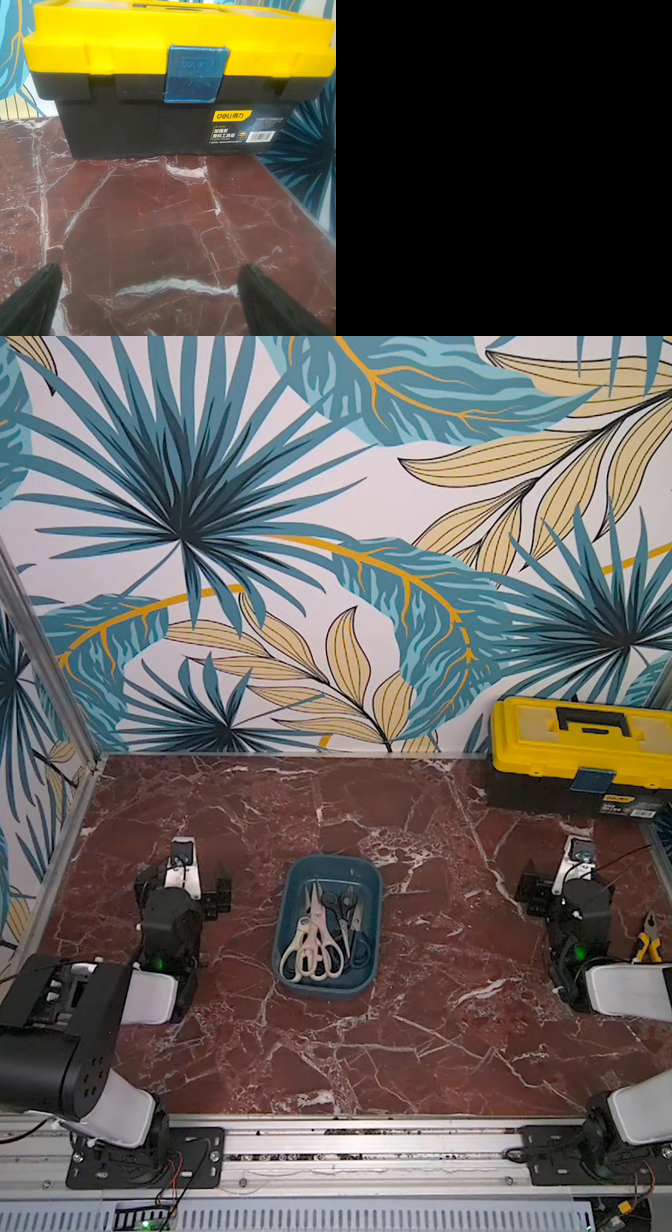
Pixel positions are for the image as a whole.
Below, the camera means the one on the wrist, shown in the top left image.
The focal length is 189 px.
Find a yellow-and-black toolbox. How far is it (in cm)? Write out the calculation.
Position in the image: (174, 73)
Edges: (33, 79), (327, 79)
Size in pixels = 327 − 33 = 294 px
Actual size ≈ 34.2 cm
Distance from the camera = focal length × actual size / size in pixels = 189 × 34.2 / 294 = 22.0 cm
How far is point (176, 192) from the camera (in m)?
0.266
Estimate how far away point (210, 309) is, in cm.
17.2
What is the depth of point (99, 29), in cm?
18.8
